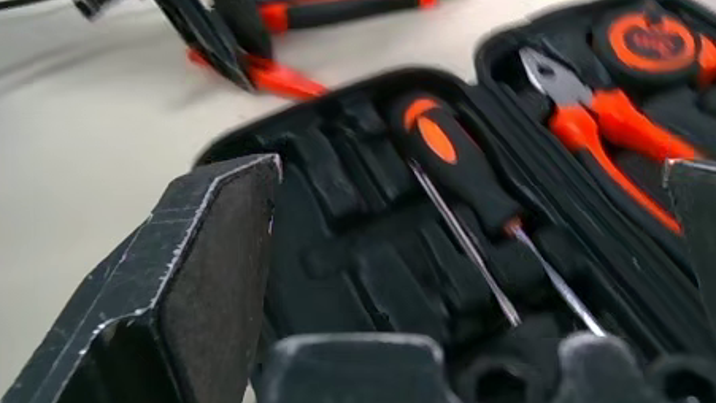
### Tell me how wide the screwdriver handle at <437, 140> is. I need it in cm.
2.7

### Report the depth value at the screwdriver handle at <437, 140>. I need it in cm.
29.4

